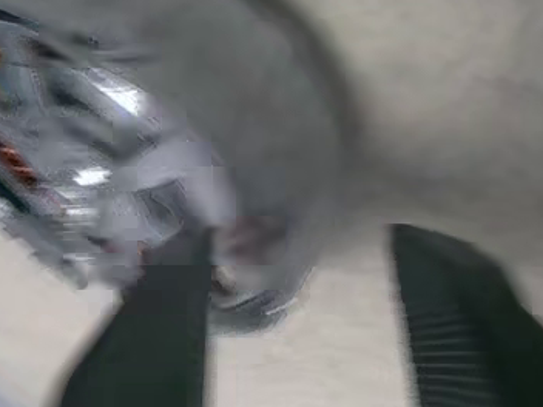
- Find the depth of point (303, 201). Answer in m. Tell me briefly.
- Relative to the camera, point (303, 201) sits at a depth of 0.102 m.
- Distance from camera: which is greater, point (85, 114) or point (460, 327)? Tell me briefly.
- Measured from the camera, the farther of point (85, 114) and point (460, 327) is point (85, 114).
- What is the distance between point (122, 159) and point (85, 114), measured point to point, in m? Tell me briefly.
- Going straight from point (122, 159) to point (85, 114) covers 0.010 m.
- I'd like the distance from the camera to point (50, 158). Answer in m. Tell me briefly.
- From the lens, point (50, 158) is about 0.123 m away.
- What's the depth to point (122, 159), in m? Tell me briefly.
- Along the camera's viewing axis, point (122, 159) is 0.105 m out.
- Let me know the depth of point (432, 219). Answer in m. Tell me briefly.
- Seen from the camera, point (432, 219) lies at a depth of 0.111 m.
